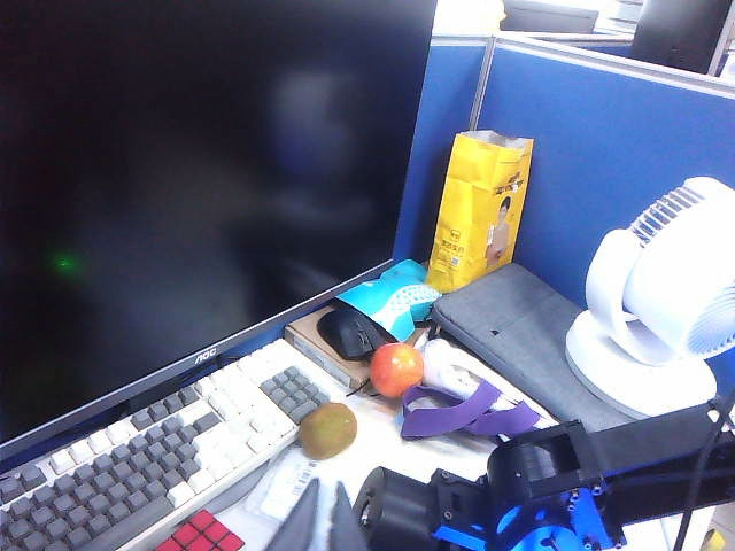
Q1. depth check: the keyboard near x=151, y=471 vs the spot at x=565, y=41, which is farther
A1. spot at x=565, y=41

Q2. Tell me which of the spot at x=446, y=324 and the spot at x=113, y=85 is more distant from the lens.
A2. spot at x=446, y=324

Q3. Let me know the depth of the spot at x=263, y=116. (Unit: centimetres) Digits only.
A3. 44

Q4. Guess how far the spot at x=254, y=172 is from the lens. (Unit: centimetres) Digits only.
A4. 46

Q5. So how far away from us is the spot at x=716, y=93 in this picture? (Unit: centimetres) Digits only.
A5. 71

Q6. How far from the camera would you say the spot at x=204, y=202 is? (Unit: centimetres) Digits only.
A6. 43

